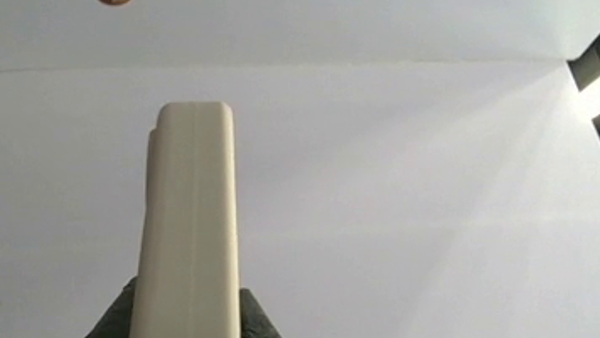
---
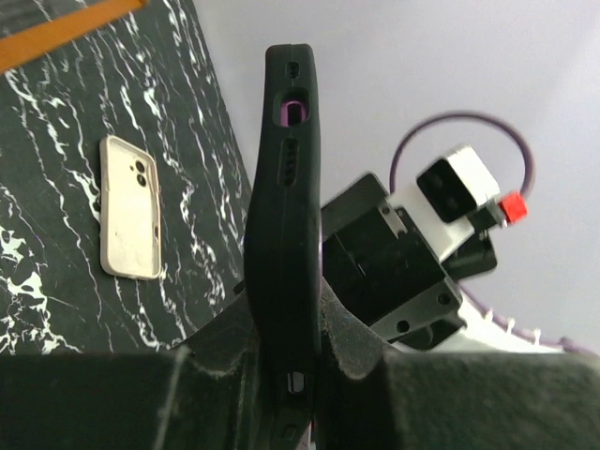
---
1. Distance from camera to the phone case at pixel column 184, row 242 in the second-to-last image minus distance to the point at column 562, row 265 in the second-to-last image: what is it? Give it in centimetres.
-85.7 cm.
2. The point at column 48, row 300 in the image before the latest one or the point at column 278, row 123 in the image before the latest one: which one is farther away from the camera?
The point at column 278, row 123 in the image before the latest one.
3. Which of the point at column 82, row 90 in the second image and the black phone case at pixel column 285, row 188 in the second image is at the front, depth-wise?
The black phone case at pixel column 285, row 188 in the second image.
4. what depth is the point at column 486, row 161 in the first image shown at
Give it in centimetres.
98.9 cm.
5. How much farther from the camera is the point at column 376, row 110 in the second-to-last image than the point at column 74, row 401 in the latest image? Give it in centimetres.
95.1 cm.
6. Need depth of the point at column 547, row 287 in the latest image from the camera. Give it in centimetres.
71.6 cm.
